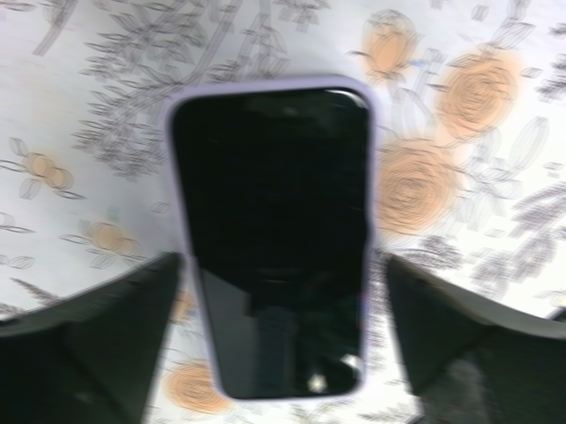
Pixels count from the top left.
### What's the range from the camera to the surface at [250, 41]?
11.7 centimetres

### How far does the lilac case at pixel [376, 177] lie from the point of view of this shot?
13.0 centimetres

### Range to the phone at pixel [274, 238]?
13.7 centimetres

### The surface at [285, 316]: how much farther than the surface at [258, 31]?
3.7 centimetres

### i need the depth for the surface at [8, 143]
12.9 centimetres

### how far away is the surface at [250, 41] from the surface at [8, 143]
9.9 centimetres

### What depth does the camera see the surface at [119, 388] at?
9.4 centimetres

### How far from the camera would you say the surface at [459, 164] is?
13.7 centimetres

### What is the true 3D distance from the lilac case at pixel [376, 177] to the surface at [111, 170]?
10.2 centimetres

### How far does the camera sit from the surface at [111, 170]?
13.4 centimetres

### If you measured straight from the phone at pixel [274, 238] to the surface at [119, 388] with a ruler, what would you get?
7.1 centimetres

